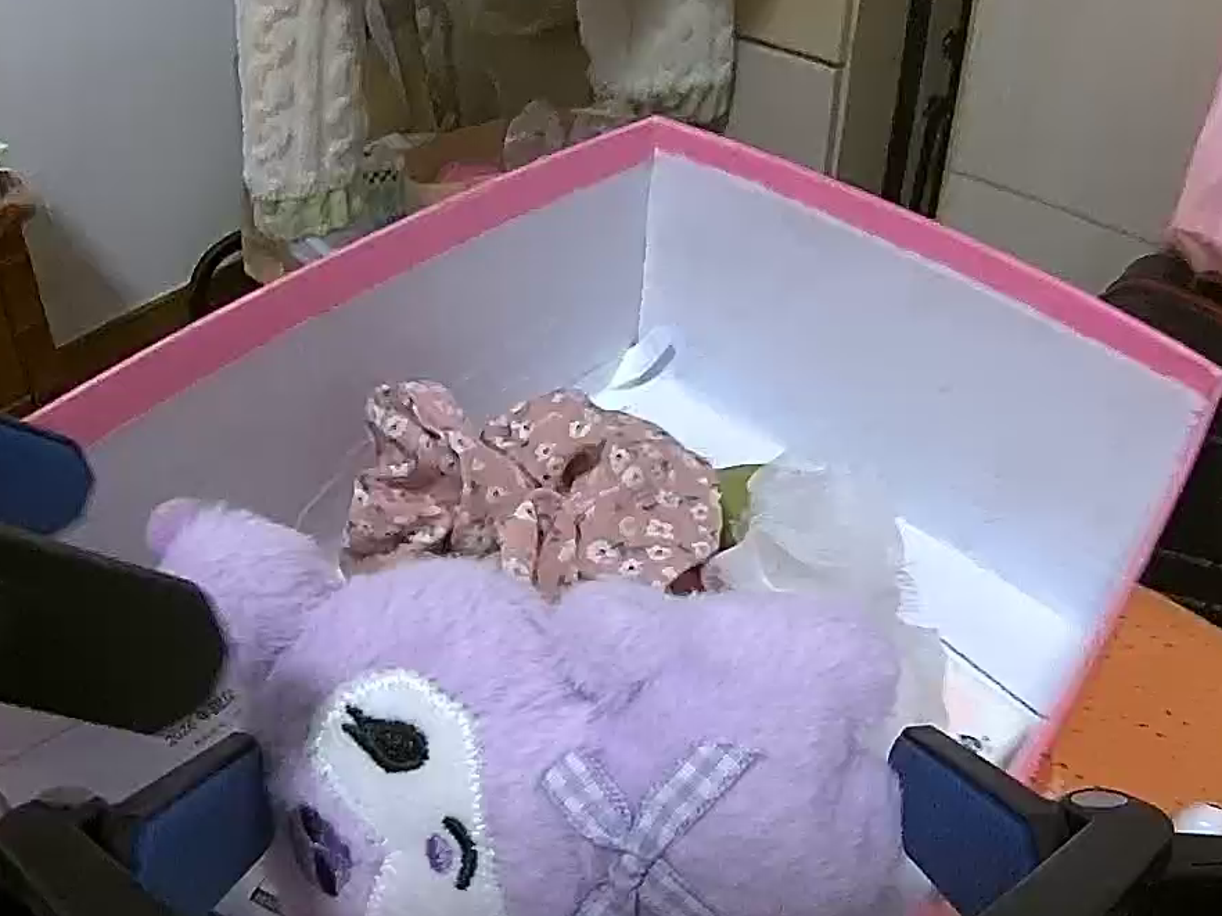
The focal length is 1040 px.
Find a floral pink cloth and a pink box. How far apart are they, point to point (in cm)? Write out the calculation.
Floral pink cloth: pixel (568, 491), depth ~ 26.6 cm
Pink box: pixel (730, 297), depth ~ 35.5 cm
Gap across the image ~ 9.0 cm
Depth gap = 35.5 - 26.6 = 8.9 cm
Distance = sqrt(gap across the image**2 + depth gap**2) = sqrt(9.0**2 + 8.9**2) = 12.7 cm
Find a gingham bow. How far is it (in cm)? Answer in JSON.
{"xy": [638, 841], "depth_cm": 11.5}
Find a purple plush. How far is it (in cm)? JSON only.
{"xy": [514, 785], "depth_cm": 11.7}
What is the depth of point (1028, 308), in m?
0.28
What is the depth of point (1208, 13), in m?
0.70
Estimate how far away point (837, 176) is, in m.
1.17
